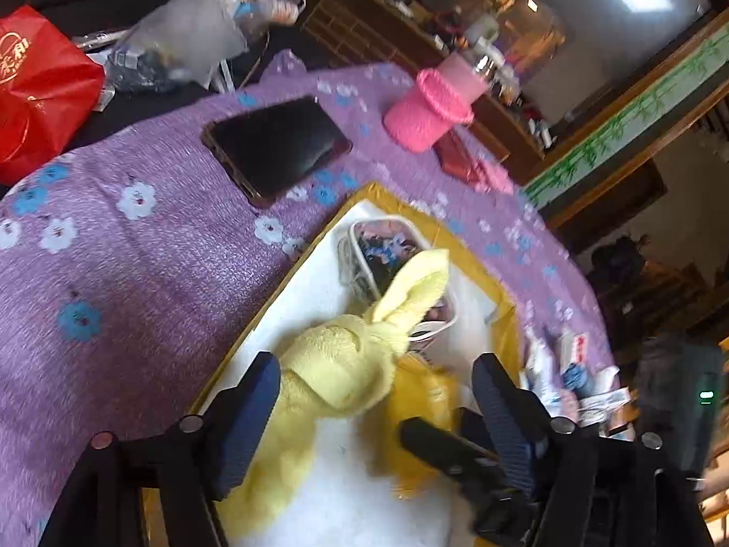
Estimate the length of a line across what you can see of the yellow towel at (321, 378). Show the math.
Actual size ≈ 4.8 cm
Opposite edges: (284, 346), (361, 414)
Apparent size = sqrt((361 - 284)^2 + (414 - 346)^2) = 103 px
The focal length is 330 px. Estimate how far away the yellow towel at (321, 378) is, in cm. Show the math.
Distance from the camera = focal length * actual size / apparent size = 330 * 4.8 / 103 = 15.4 cm
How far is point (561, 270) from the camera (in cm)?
67.4
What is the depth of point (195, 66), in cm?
63.5
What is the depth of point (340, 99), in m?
0.37
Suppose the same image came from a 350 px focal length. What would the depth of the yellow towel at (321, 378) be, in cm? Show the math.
Distance from the camera = focal length * actual size / apparent size = 350 * 4.8 / 103 = 16.3 cm
